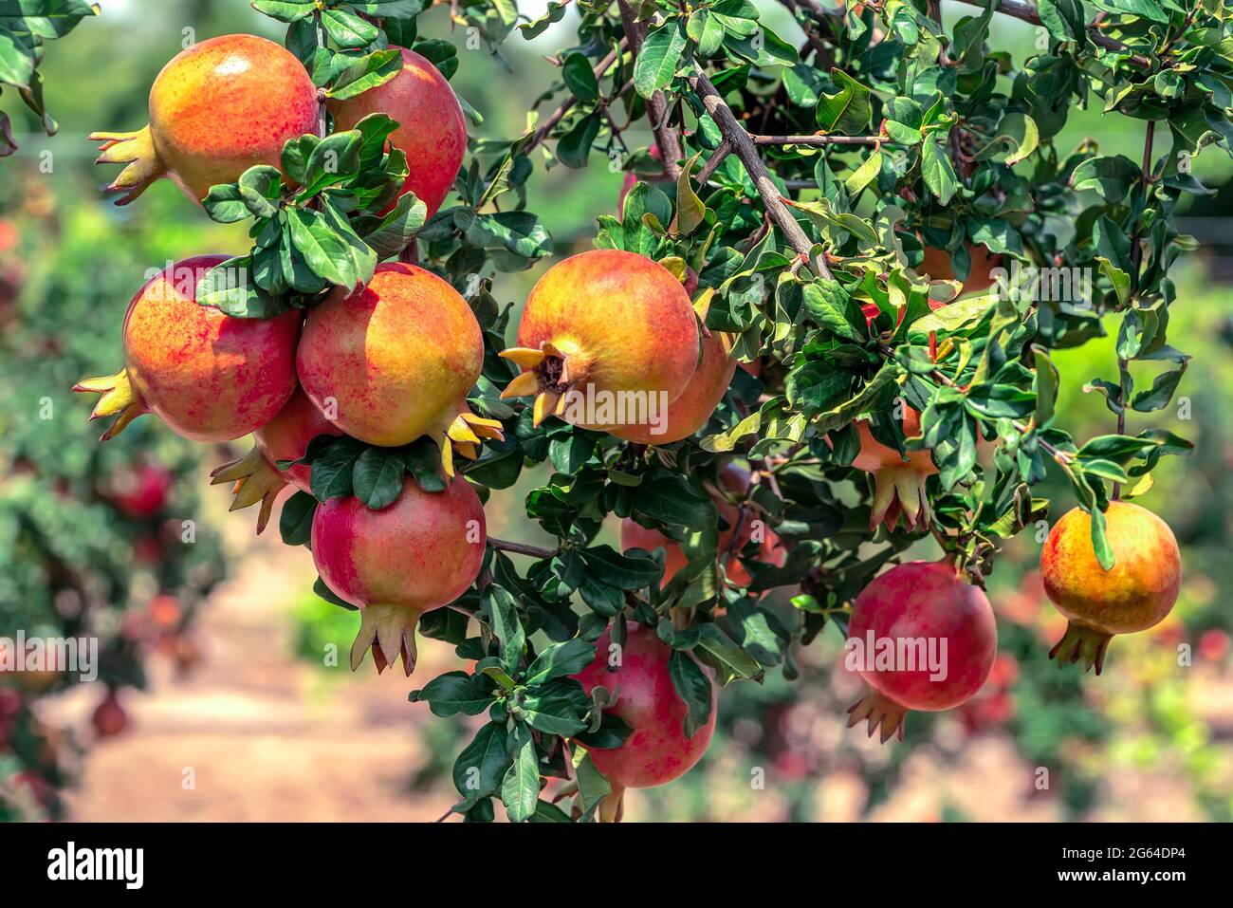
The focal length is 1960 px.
[request] For a two-finger grasp, how wide is the green leaf at pixel (522, 784)?
[reply] 0.7 in
[request] Compute the real length of the green leaf at pixel (522, 784).
[reply] 1.8 in
[request] I want to know how far the green leaf at pixel (522, 784) is from the camera.
[reply] 39.0 in
[request] Give an estimate of the distance between the ripe red pomegranate at pixel (213, 116) and the green leaf at pixel (522, 784).
[reply] 14.3 in
